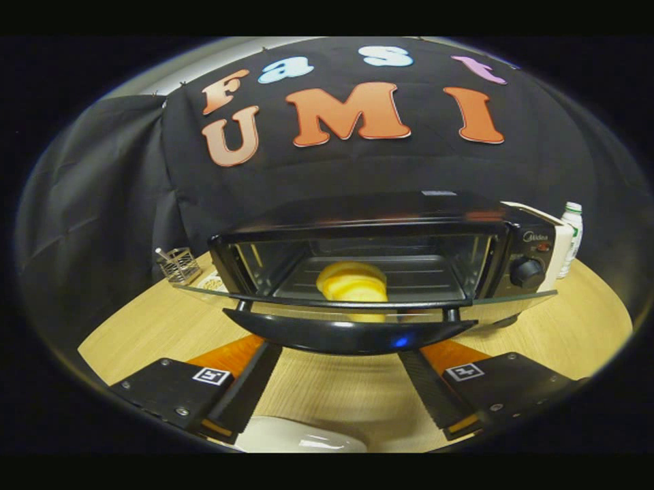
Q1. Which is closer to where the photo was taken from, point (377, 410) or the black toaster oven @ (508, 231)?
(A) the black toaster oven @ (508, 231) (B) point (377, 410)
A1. (A)

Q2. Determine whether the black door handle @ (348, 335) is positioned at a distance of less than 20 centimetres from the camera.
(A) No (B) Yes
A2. (B)

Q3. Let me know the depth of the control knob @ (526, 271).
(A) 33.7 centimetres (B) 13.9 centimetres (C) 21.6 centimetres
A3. (B)

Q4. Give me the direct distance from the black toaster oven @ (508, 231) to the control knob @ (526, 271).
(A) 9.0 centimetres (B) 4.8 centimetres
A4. (B)

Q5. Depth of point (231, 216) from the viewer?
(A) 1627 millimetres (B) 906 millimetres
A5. (B)

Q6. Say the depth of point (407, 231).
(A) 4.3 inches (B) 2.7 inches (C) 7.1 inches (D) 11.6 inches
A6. (C)

